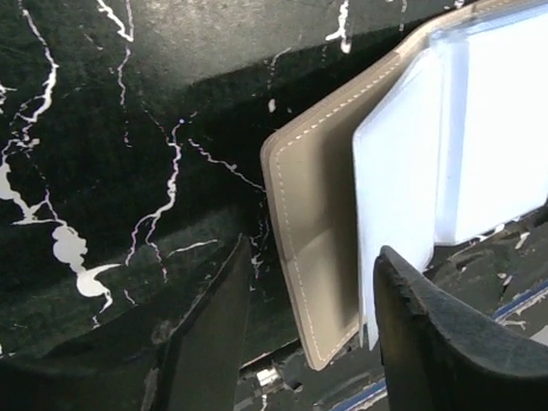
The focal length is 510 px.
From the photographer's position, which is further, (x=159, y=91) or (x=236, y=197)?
(x=236, y=197)

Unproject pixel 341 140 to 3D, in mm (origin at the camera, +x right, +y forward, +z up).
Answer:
(21, 157, 20)

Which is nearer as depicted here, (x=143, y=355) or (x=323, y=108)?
(x=143, y=355)

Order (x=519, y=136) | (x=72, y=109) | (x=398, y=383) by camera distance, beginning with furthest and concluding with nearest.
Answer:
(x=519, y=136) → (x=72, y=109) → (x=398, y=383)

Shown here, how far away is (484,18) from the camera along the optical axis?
165mm

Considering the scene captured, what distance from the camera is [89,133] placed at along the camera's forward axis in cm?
13.4

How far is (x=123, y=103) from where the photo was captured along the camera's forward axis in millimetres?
134

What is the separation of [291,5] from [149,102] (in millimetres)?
47

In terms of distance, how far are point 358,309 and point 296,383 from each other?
69mm

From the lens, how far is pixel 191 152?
0.151m

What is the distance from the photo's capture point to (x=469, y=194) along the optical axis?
7.88 inches

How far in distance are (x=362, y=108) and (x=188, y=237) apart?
0.226 feet

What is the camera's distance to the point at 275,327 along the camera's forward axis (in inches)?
8.45

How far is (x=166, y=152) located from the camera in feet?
0.482

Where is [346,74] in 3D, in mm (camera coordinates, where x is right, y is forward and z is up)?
(23, 162, 42)

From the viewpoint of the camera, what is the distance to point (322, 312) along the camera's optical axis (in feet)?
0.613

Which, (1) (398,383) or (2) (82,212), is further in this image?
(2) (82,212)

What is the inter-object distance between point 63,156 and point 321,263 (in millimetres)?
87

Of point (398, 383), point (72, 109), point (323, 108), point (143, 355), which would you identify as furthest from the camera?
point (323, 108)

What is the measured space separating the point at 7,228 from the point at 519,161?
0.603 ft

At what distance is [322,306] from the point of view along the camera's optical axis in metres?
0.185

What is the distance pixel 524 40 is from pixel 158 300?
0.494 ft

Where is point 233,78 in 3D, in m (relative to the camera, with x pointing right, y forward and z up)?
(-0.011, 0.145, 0.036)
